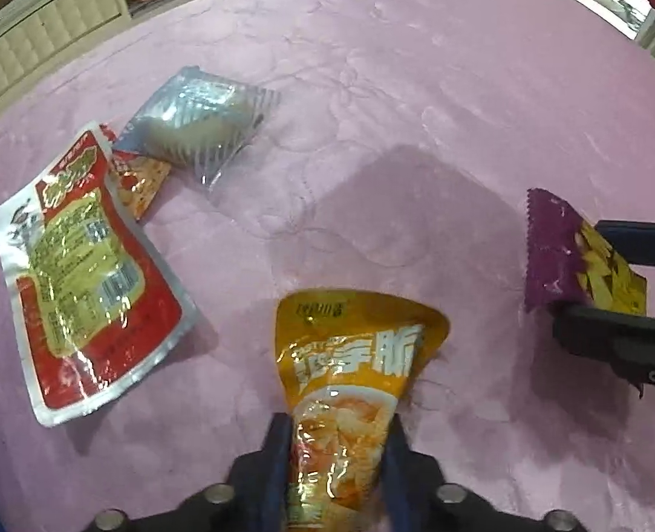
Next: the surface at 396,131 or the surface at 112,63, which is closer to the camera? Use a full sentence. Looking at the surface at 396,131 and the surface at 112,63, what sits nearer the lens is the surface at 396,131.
Report the depth value at the surface at 508,308. Measure in centimetres. Roughly is fine. Use a full sentence. Measured from the camera, the surface at 508,308 is 12 cm away.
Depth to the surface at 406,60, please. Measure in centimetres. Roughly is fine. Use a full sentence. Looking through the camera, the surface at 406,60 is about 20 cm away.
distance the surface at 228,356 and the surface at 396,131
Measure in centimetres. Roughly is fine. Use a full sentence. The real-world distance between the surface at 228,356 and the surface at 396,131 is approximately 12 cm.
